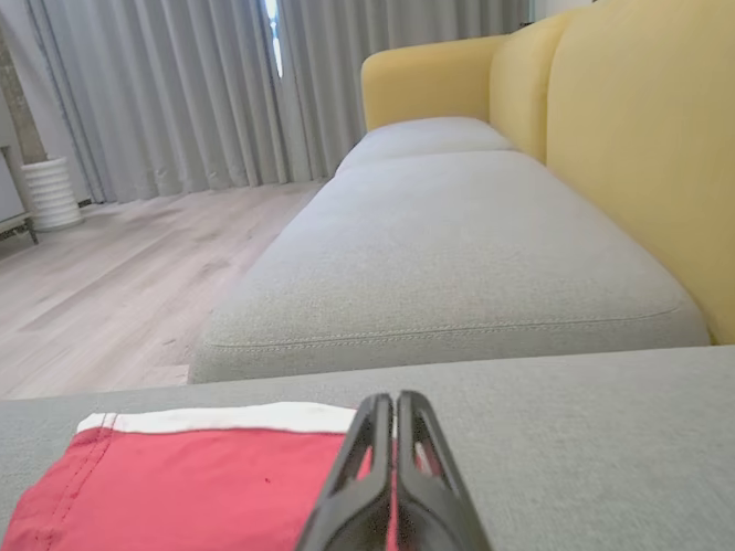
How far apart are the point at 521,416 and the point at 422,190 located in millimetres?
728

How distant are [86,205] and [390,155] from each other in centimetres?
295.2

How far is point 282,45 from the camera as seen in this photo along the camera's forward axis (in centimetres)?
346.3

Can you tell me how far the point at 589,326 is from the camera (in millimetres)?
518

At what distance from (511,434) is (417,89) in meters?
2.53

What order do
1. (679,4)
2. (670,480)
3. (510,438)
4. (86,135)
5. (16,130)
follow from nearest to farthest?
(670,480)
(510,438)
(679,4)
(16,130)
(86,135)

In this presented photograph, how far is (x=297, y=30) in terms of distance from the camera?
343.3 cm

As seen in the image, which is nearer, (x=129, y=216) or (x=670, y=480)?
(x=670, y=480)

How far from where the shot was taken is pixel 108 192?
3839 millimetres

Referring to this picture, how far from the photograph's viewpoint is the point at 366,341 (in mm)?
547

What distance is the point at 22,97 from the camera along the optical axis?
3040 millimetres

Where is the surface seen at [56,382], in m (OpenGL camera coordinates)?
(-0.746, -0.258, -1.306)

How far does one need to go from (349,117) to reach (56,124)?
1.85 m

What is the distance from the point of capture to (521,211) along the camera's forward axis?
31.92 inches

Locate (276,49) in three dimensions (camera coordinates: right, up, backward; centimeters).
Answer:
(-52.8, 131.4, -348.2)

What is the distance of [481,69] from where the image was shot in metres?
2.55

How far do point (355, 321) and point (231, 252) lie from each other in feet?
5.72

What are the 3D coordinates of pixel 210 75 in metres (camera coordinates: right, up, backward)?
(-0.940, 1.184, -3.547)

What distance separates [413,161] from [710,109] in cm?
79.8

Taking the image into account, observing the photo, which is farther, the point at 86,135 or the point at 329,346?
the point at 86,135

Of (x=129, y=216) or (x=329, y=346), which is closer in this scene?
(x=329, y=346)

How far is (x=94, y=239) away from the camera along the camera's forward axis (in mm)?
2785

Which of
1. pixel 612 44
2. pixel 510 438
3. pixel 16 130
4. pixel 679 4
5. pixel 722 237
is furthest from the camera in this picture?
pixel 16 130
